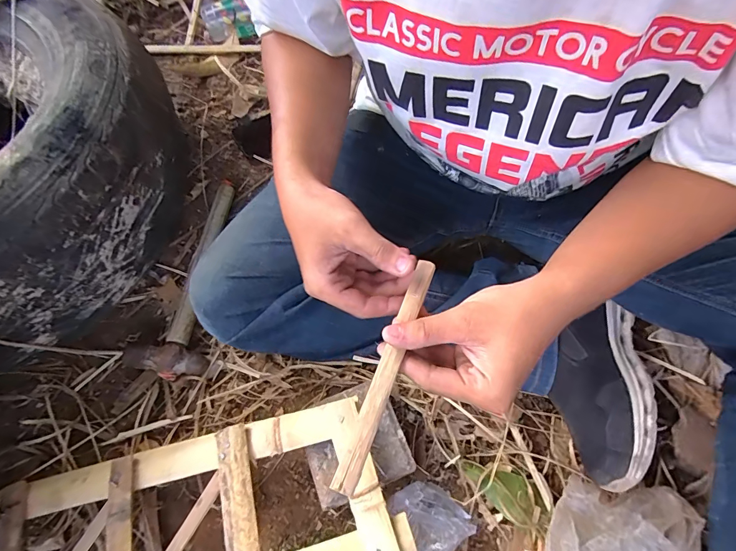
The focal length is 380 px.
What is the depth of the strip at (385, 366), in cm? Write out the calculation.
Opposite edges: (430, 261), (340, 494)
Physical size: about 16.8 cm
Size in the image = sqrt((430 - 340)^2 + (494 - 261)^2) = 250 px
Distance from the camera = focal length * physical size / size in the image = 380 * 16.8 / 250 = 25.5 cm
